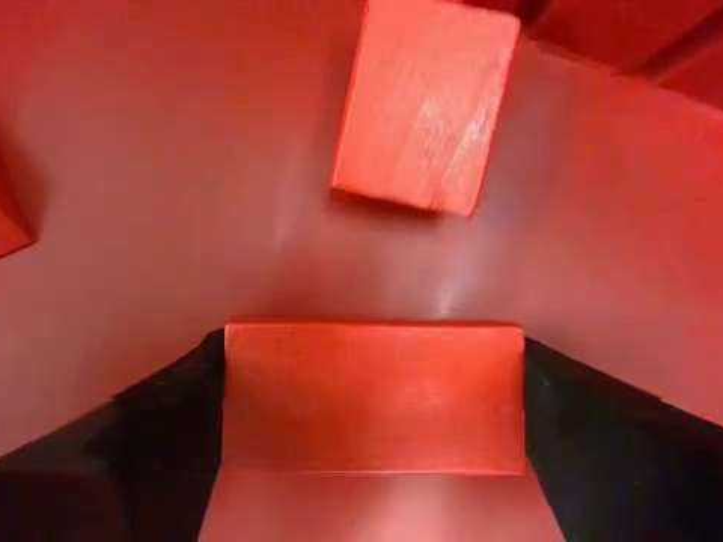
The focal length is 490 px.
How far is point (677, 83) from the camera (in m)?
0.110
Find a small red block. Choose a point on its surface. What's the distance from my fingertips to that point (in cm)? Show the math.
Where the fingertips would meet: pixel (370, 361), depth: about 11.0 cm
Small red block: pixel (359, 398), depth: about 9.6 cm
Ahead = object depth - fingertip depth = 9.6 - 11.0 = -1.4 cm
Right of the fingertips: about -0.3 cm
Down from the fingertips: about 0.5 cm
Total distance = sqrt(ahead^2 + right^2 + down^2) = sqrt((-1.4)^2 + (-0.3)^2 + 0.5^2) = 1.5 cm
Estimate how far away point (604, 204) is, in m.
0.108
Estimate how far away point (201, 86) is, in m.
0.105
